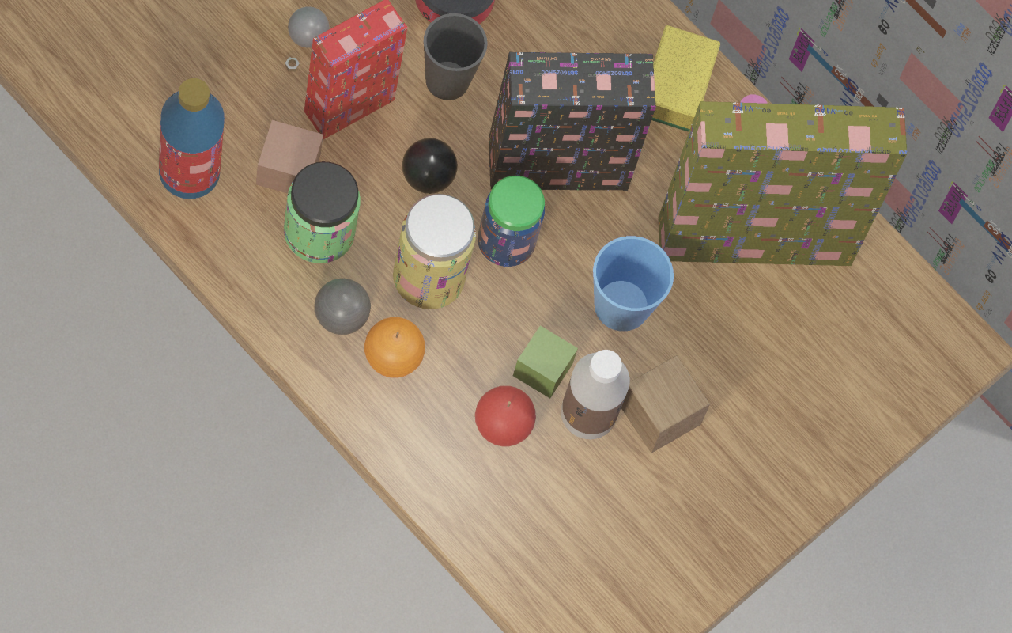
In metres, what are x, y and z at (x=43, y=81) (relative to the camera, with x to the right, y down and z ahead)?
(-0.475, -0.241, 3.669)

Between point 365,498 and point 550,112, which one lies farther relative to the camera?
point 365,498

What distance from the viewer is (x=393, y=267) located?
143.00 inches

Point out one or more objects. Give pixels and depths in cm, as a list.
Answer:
- cube (545, 361): 356.3 cm
- jar (434, 252): 349.6 cm

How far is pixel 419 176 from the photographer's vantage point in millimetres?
3624

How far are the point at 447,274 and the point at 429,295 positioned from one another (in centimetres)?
5.3

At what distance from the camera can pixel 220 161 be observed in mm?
3605

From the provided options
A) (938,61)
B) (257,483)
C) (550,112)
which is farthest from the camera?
(257,483)

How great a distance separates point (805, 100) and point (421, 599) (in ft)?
2.436

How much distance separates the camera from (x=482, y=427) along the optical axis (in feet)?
11.606

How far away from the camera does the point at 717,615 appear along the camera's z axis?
138.93 inches

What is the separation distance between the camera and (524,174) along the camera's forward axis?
3644 mm

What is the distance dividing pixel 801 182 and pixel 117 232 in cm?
113.1

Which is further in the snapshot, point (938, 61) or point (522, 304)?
point (938, 61)

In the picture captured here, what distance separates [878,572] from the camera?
4.266 m

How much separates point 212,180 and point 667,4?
531mm

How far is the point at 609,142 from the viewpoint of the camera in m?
3.579

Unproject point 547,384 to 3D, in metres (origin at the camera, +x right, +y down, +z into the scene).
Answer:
(0.041, 0.068, 3.571)
